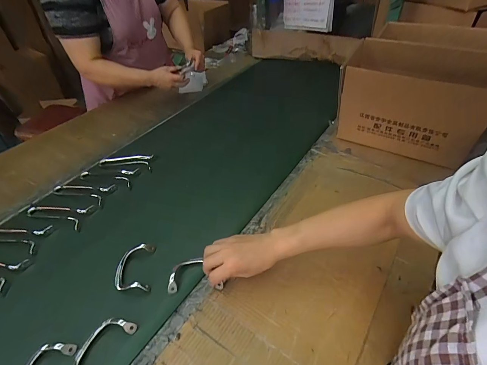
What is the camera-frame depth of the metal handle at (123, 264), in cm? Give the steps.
Edges: (143, 243), (143, 291)
Real size parallel to the image plane: about 9.3 cm
Size in the image = 291 - 243 = 48 px
Focal length: about 280 px
Depth = focal length * real size / size in the image = 280 * 9.3 / 48 = 54.2 cm
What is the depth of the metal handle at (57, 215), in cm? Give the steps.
Edges: (26, 211), (95, 211)
Real size parallel to the image plane: about 16.3 cm
Size in the image = 95 - 26 = 69 px
Depth = focal length * real size / size in the image = 280 * 16.3 / 69 = 66.1 cm
